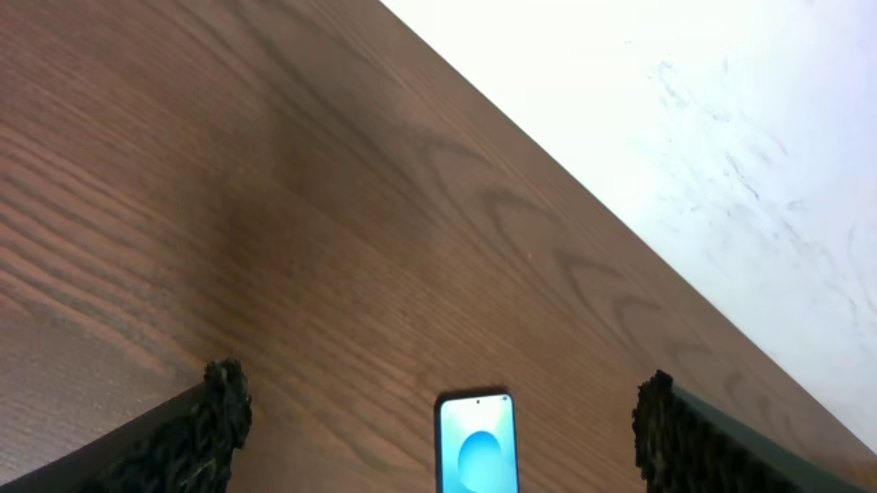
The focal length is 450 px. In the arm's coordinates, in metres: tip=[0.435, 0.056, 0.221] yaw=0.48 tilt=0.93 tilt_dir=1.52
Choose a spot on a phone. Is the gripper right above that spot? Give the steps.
Phone: pixel (476, 437)
Spot straight below the gripper: (235, 390)
Gap right in the image ≈ 0.182 m
Gap up in the image ≈ -0.035 m
Image right, in the arm's axes = (cos(yaw), sin(yaw)) = (cos(0.48), sin(0.48)) = (0.887, 0.462)
Image up, in the arm's axes = (-sin(yaw), cos(yaw)) = (-0.462, 0.887)
Move = gap right × image right + gap up × image up = 0.182 × (0.887, 0.462) + (-0.035) × (-0.462, 0.887) = (0.178, 0.053) m
Target = tip + move = (0.435, 0.056) + (0.178, 0.053) = (0.613, 0.109) m
Distance to move = √(0.178² + 0.053²) = 0.186 m
Lined up (within 0.02 m)? 0.186 ≥ 0.02, so no
